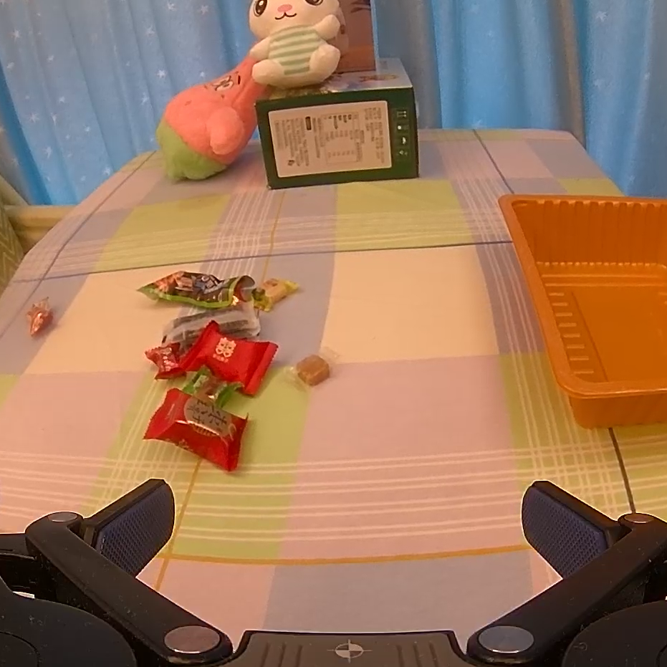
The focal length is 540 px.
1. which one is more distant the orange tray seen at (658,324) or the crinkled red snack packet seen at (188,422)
orange tray
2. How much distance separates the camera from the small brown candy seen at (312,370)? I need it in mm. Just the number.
408
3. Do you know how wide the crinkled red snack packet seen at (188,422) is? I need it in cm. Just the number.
3.7
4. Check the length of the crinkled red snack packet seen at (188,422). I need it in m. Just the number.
0.062
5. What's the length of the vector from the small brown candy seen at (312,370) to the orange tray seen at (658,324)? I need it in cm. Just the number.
30.3
